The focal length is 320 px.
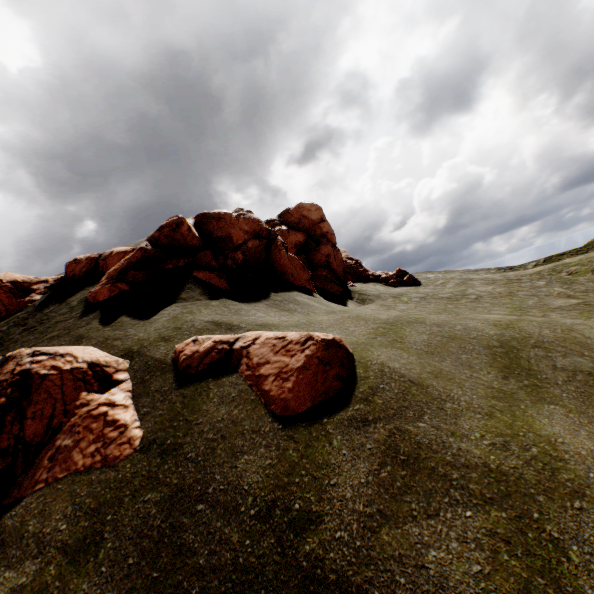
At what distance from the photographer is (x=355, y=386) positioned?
23.5 ft

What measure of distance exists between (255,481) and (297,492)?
0.79 m

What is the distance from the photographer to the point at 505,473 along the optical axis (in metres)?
5.27

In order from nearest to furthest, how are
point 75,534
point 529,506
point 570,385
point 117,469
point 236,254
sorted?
point 529,506 → point 75,534 → point 117,469 → point 570,385 → point 236,254

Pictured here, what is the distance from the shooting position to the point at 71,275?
17.8 metres

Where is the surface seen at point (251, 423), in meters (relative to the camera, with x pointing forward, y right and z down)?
(6.63, -0.95, 2.64)

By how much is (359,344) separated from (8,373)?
928cm

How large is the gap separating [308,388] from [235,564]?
3252mm

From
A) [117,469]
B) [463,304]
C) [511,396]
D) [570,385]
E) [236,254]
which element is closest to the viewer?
[117,469]

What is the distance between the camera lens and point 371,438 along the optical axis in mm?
5886

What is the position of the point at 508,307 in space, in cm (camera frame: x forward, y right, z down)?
(1910, 1241, 63)

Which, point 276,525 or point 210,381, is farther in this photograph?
point 210,381

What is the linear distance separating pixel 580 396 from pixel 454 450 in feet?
15.2

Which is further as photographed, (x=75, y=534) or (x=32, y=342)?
(x=32, y=342)

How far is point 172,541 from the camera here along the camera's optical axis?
504 cm

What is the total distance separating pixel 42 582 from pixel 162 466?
2211mm

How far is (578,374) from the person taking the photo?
28.5 feet

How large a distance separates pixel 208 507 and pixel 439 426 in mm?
4430

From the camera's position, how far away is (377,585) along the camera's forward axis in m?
4.02

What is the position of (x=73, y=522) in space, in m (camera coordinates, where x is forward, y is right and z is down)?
(5.69, -4.06, 4.10)

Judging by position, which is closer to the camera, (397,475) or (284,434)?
(397,475)

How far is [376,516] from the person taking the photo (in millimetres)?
4744

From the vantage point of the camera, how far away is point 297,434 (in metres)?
6.23
